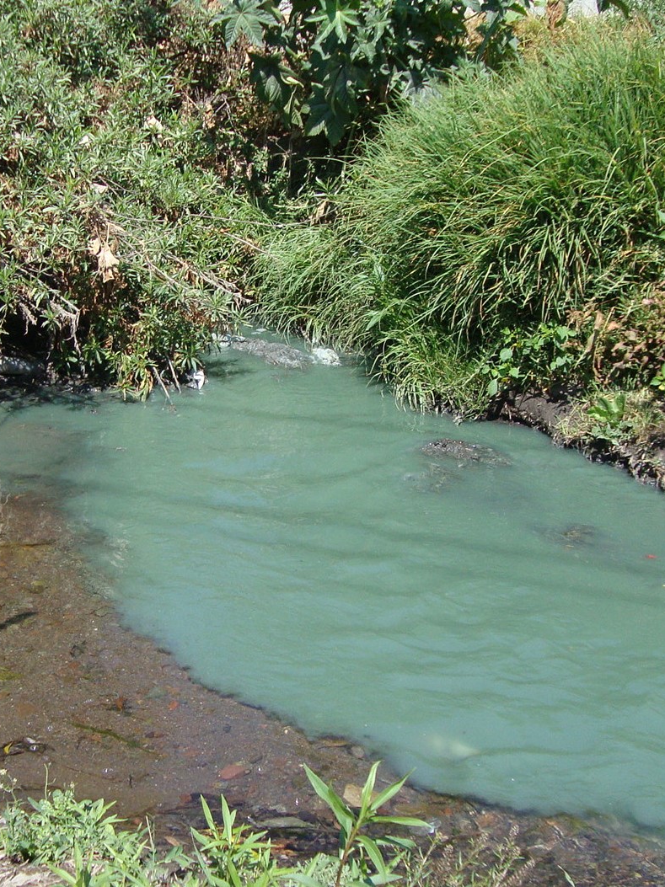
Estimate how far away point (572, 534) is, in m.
5.30
